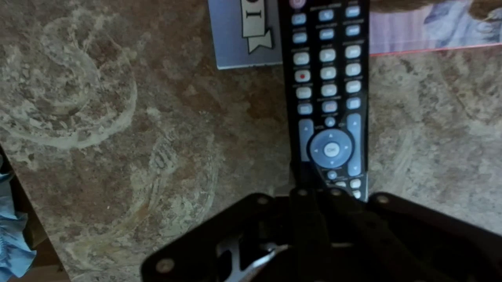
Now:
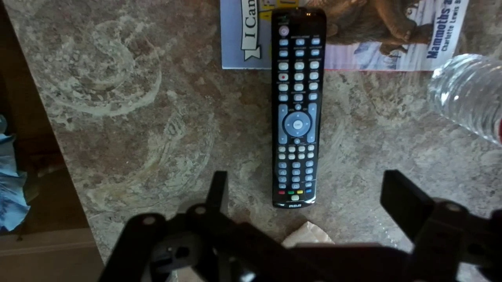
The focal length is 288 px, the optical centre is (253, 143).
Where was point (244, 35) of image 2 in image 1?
[245, 15]
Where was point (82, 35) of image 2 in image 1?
[29, 42]
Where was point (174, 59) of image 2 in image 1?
[150, 63]
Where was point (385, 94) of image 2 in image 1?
[480, 84]
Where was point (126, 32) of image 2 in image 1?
[83, 32]
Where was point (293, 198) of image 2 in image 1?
hidden
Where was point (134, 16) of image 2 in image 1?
[90, 7]
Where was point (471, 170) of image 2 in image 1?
out of view
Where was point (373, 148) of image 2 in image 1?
[463, 172]
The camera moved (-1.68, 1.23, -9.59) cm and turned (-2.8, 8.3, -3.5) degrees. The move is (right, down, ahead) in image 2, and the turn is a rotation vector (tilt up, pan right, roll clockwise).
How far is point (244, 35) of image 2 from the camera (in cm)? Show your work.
In image 1: (245, 15)
Lens distortion: small
Corrected for the turn = (245, 15) rotated by (2.8, -8.3, 3.5) degrees = (211, -6)
Parallax in y = -6 − 35 = -41 px
Pixels from centre = -6 − 143 = -149 px
Depth = (focal length × move down − pixels from centre × move ahead) ÷ parallax = (288 × 1.23 − (-149) × (-9.59)) ÷ (-41) = (354.24 − 1428.91) ÷ (-41) = -1074.67 ÷ (-41) = 26.2 cm
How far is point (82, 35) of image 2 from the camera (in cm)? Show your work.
In image 1: (29, 42)
Lens distortion: small
Corrected for the turn = (29, 42) rotated by (2.8, -8.3, 3.5) degrees = (-45, -7)
Parallax in x = -45 − 82 = -127 px
Pixels from centre = -45 − 253 = -298 px
Depth = (focal length × move right − pixels from centre × move ahead) ÷ parallax = (288 × (-1.68) − (-298) × (-9.59)) ÷ (-127) = (-483.84 − 2857.82) ÷ (-127) = -3341.66 ÷ (-127) = 26.3 cm
